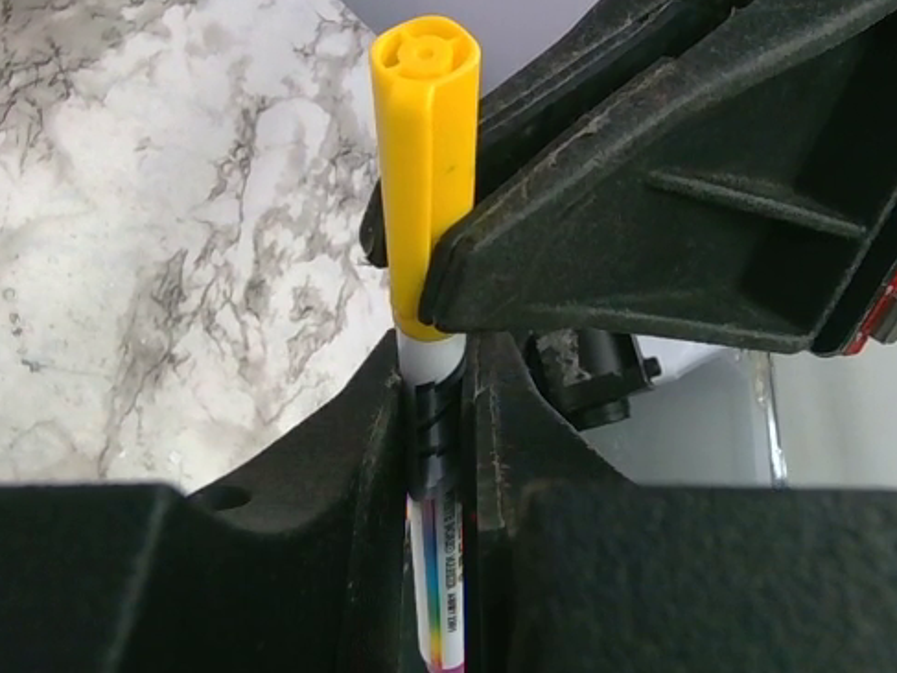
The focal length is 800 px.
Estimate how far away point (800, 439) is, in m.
2.50
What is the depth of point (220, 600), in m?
0.04
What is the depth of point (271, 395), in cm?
47.0
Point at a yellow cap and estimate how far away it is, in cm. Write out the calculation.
Pixel: (424, 50)
Opposite edges: (382, 178), (474, 178)
Size in pixels = 474 - 382 = 92 px
Actual size ≈ 1.1 cm
Distance from the camera = focal length × actual size / size in pixels = 800 × 1.1 / 92 = 9.6 cm
